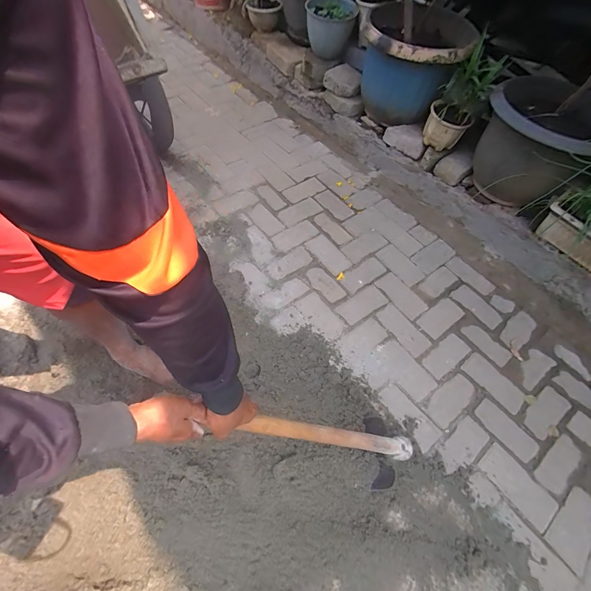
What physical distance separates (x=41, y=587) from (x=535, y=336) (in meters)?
1.471

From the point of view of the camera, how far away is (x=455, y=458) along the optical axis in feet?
2.858

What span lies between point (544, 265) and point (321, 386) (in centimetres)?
96.5

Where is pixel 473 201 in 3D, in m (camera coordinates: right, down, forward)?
(0.732, -0.384, 1.259)

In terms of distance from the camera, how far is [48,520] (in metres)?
0.647

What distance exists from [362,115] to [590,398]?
4.667 ft

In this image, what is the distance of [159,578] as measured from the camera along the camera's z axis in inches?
26.23

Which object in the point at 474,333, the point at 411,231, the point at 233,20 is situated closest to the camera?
the point at 474,333

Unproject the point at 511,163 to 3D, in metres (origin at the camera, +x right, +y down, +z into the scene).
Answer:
(0.720, -0.440, 1.022)

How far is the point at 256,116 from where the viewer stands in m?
1.725

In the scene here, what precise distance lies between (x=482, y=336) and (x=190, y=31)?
101.01 inches

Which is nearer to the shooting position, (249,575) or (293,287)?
(249,575)

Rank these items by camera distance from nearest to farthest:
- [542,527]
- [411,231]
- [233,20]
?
[542,527], [411,231], [233,20]

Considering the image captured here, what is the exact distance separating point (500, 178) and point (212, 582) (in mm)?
1444

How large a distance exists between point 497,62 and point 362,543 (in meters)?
1.625

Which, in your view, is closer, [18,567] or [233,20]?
[18,567]

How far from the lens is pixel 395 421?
0.920 m

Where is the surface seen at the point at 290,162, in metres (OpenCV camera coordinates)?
(-0.024, -0.669, 1.540)

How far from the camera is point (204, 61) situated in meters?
1.957

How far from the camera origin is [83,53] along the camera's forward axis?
167 mm

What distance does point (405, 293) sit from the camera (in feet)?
3.847

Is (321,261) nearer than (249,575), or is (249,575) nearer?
(249,575)

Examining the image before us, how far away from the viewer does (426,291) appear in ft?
3.862
